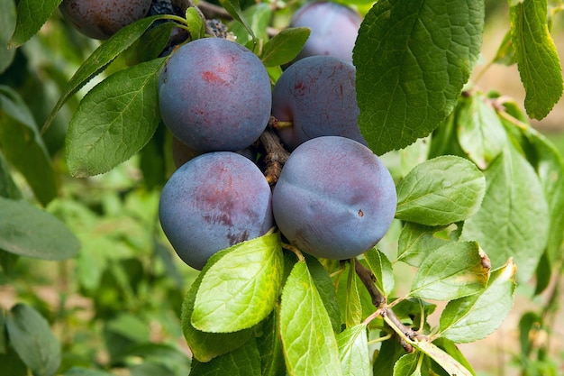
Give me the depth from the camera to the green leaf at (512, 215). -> Somewhere near 20.2 in.
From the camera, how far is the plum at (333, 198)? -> Maybe 13.3 in.
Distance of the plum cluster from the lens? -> Roughly 13.5 in from the viewpoint.
